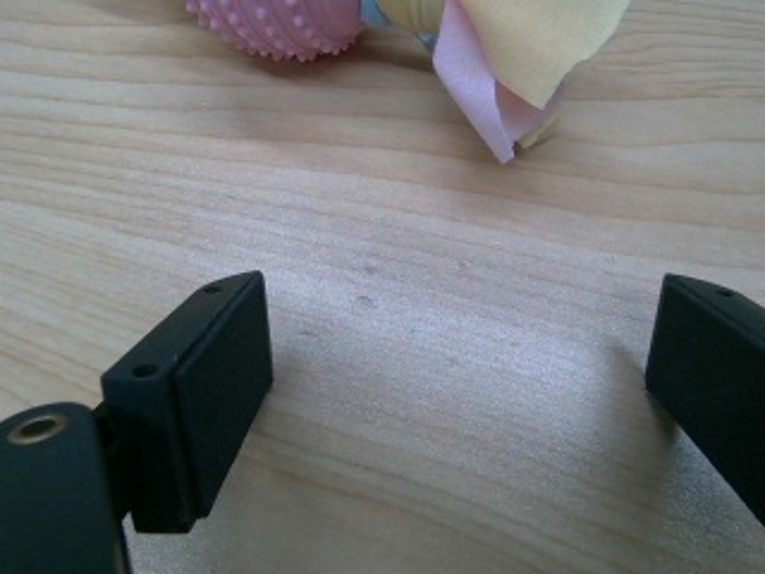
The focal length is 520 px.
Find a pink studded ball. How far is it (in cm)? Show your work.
Location: (278, 29)
Opposite edges: (211, 31), (362, 31)
Apparent size = 362 - 211 = 151 px
Physical size ≈ 3.6 cm
Depth = focal length × physical size / apparent size = 520 × 3.6 / 151 = 12.4 cm
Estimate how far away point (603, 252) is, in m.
0.116
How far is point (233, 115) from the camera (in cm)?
13.5
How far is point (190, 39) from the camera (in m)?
0.149
